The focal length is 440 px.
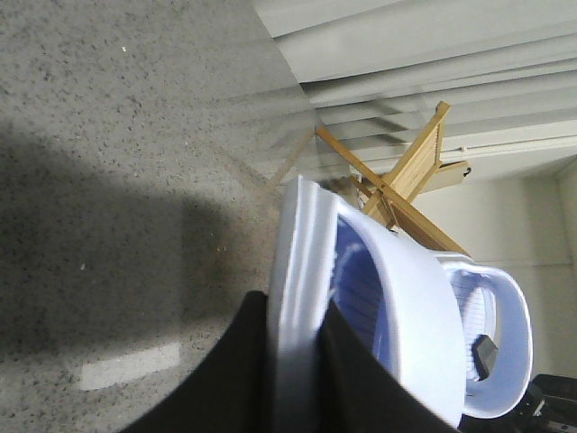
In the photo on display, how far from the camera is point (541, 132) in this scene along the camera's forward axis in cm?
132.2

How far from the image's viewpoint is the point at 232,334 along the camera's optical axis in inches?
3.49

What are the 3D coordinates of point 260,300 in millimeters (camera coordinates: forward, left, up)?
(104, 7, -24)

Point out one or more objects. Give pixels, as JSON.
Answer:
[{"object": "wooden stand", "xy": [406, 176]}]

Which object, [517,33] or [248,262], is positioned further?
[517,33]

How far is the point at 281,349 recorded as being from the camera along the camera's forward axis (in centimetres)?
9.3

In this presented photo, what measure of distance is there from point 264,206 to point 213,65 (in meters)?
0.198

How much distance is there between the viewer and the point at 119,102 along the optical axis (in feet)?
1.005

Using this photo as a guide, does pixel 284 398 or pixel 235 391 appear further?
pixel 284 398

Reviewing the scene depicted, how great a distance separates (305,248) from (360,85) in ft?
2.955

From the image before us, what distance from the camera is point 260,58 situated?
2.048 feet

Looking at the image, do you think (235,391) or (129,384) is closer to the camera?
(235,391)

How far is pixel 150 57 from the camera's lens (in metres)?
0.349

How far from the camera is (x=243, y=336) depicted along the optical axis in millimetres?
88

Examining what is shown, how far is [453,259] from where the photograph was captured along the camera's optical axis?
0.349 m

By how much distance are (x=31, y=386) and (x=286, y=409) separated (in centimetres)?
18.4

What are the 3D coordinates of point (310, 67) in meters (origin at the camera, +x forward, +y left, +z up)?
(0.814, -0.039, 0.240)

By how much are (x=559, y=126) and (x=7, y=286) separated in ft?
4.692
